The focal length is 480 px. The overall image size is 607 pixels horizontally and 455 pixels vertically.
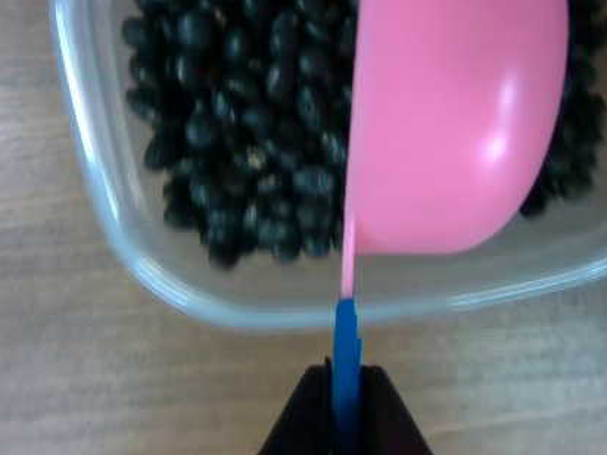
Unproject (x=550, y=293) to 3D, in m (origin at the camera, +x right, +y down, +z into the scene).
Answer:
(0.113, 0.030, 0.209)

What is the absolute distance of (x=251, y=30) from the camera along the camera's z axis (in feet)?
0.435

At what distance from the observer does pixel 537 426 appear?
0.228 metres

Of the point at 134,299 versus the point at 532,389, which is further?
the point at 532,389

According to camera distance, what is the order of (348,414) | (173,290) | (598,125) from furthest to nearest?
(598,125)
(173,290)
(348,414)

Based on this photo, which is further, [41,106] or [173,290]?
[41,106]

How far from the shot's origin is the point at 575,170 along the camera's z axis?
0.145 metres

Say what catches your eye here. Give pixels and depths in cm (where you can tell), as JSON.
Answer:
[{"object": "pink scoop", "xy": [455, 114]}, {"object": "clear tub", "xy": [103, 230]}, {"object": "black beans", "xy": [221, 114], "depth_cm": 13.4}]

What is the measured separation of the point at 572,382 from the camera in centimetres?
22.2

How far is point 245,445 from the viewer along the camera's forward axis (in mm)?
223

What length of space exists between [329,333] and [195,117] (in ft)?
0.378

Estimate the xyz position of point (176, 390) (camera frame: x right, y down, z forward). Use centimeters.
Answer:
(-5.4, 7.1, 21.4)

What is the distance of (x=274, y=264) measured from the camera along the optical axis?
199mm

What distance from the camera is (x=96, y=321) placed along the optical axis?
204mm

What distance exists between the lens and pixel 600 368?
22.1cm

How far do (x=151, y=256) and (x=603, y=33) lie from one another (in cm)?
14.7

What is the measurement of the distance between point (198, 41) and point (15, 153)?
0.321ft
